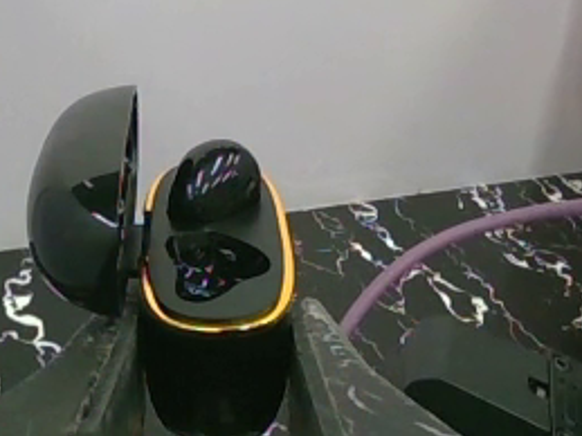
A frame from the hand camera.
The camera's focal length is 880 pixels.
Question: Which is at less depth: the black earbud at (x=219, y=176) or the spot at pixel (x=508, y=73)?
Answer: black earbud at (x=219, y=176)

Question: How much farther away does the spot at pixel (x=82, y=19) sit than the black glossy charging case at (x=214, y=297), in centimeters?
Answer: 55.4

Question: So how far away from us is the spot at pixel (x=174, y=291) in this picture, in centimeters?
Answer: 12.7

Question: Looking at this photo, what's the depth of the spot at pixel (x=524, y=284), in centimeters?
Answer: 79.7

Question: Is it the spot at pixel (x=21, y=14) or the spot at pixel (x=142, y=293) that's farther from the camera?
Answer: spot at pixel (x=21, y=14)

Question: If you measured straight from the black earbud at (x=219, y=176) to the spot at pixel (x=174, y=291) with a ruler, what would you get, in centimeters?
Answer: 2.7

Question: What is the depth value of the spot at pixel (x=443, y=111), in centimeters?
Answer: 88.3

Question: What is the true 3D distance from the spot at pixel (x=21, y=14) to the black glossy charging case at (x=214, y=297), in centimeters?
Answer: 59.2

